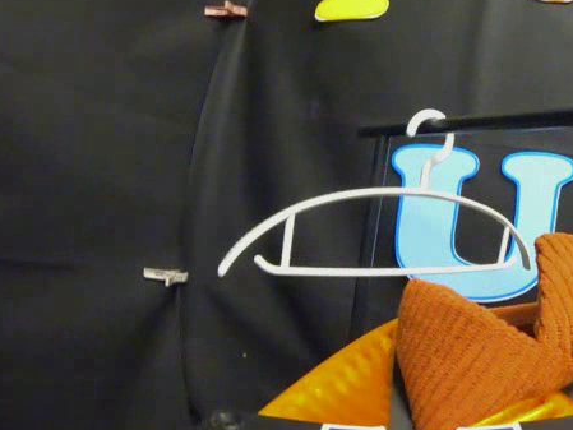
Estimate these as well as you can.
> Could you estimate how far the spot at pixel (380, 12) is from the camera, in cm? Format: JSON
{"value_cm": 76.1}
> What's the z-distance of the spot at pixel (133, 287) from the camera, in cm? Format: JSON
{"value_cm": 95.6}
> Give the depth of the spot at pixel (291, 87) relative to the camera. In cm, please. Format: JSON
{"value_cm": 89.3}
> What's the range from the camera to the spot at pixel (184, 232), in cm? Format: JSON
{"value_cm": 105.0}
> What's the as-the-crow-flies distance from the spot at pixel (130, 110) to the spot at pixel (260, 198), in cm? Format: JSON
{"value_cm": 38.0}
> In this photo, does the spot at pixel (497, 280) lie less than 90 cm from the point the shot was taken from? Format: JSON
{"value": true}
